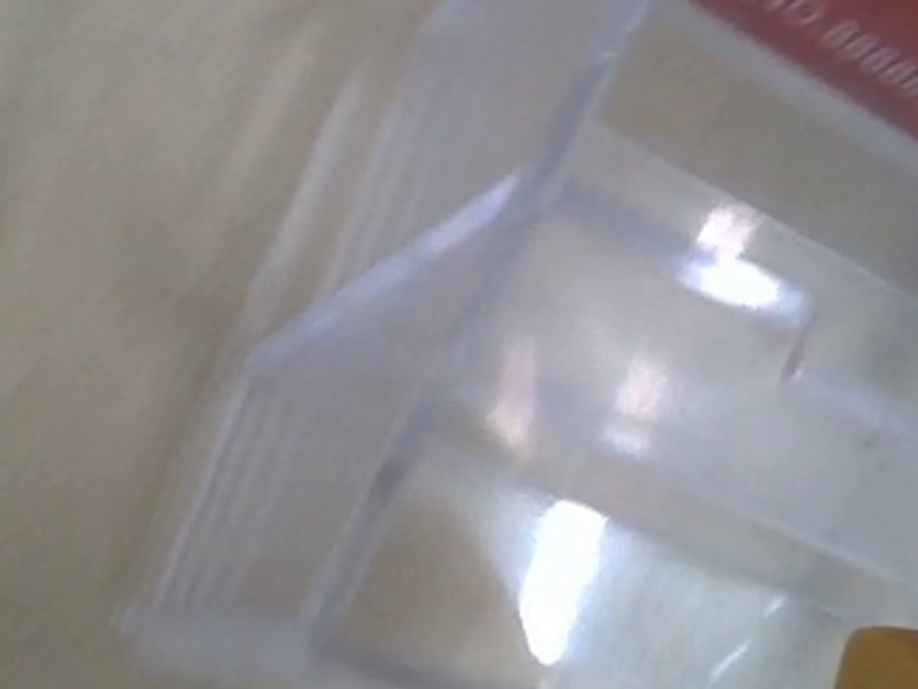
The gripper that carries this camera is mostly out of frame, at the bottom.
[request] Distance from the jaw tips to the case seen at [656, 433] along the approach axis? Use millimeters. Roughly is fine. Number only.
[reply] 39
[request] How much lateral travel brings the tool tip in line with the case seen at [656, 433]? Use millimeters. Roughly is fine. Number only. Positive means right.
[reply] 34
